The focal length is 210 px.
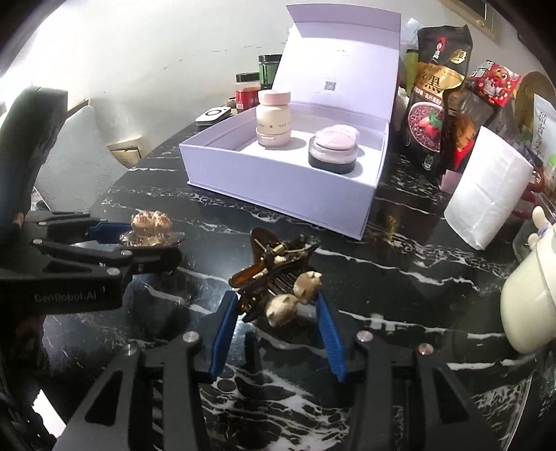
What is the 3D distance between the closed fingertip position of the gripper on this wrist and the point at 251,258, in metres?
0.060

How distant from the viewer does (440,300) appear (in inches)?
5.62

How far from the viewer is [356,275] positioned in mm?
167

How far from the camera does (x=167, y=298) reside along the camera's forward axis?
0.515ft

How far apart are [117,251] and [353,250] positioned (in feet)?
0.598

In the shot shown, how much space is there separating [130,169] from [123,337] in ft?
1.077

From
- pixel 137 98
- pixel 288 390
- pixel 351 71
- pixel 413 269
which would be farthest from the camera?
pixel 137 98

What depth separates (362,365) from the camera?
0.061m

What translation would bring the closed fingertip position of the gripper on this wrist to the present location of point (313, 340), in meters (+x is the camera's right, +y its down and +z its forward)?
(0.024, 0.032, 0.005)

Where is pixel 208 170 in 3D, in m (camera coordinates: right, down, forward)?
(-0.077, -0.080, 0.225)

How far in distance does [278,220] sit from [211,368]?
165 millimetres

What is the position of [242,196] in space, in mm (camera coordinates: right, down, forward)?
(-37, -48, 230)

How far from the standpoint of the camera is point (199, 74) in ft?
1.642

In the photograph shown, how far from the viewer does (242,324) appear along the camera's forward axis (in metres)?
0.143

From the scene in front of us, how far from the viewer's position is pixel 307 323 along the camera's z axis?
0.143 metres

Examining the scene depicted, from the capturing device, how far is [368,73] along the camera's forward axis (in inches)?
10.13

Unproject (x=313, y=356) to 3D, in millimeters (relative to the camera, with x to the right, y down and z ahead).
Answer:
(25, 78, 126)

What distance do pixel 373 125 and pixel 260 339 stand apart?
1.128ft

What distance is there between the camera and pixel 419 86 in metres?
0.221

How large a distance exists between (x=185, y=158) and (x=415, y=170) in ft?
1.126

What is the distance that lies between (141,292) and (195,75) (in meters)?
0.695

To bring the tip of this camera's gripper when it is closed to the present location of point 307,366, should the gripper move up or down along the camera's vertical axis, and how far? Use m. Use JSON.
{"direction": "down", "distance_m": 0.047}

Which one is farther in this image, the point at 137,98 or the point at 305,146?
the point at 137,98

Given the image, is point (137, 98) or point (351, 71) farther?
point (137, 98)

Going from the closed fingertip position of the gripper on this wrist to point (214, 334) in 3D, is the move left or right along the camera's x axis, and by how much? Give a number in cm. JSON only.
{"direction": "left", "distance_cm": 2.6}

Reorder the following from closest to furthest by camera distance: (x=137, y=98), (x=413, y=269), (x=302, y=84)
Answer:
1. (x=413, y=269)
2. (x=302, y=84)
3. (x=137, y=98)

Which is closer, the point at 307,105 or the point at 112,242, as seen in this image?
the point at 112,242
